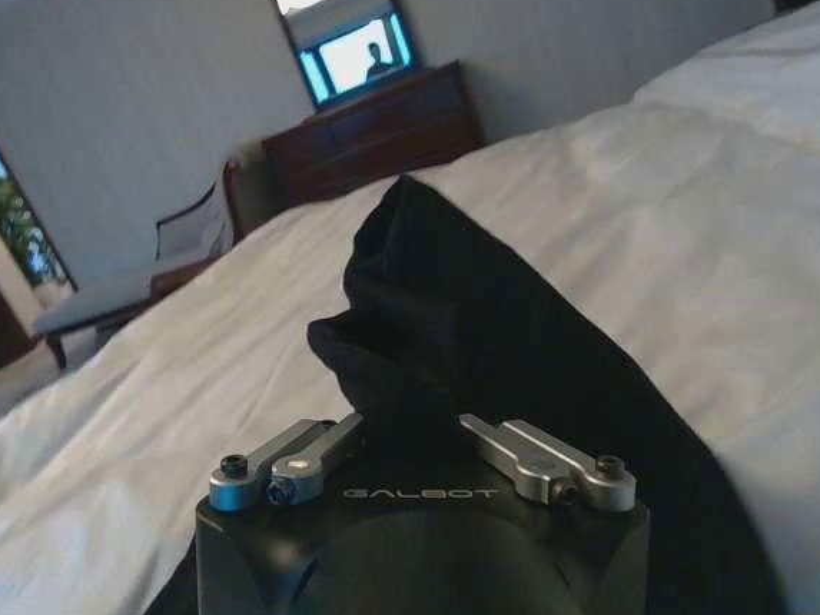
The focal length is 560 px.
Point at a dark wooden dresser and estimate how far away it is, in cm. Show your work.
Location: (414, 125)
Edge pixels: (275, 170), (472, 103)
Size in pixels = √((472 - 275)² + (170 - 103)²) = 208 px
True size ≈ 112.8 cm
Depth = focal length × true size / size in pixels = 560 × 112.8 / 208 = 303.7 cm
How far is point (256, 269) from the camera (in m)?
1.176
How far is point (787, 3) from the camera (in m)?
2.723
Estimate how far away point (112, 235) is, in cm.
407.3
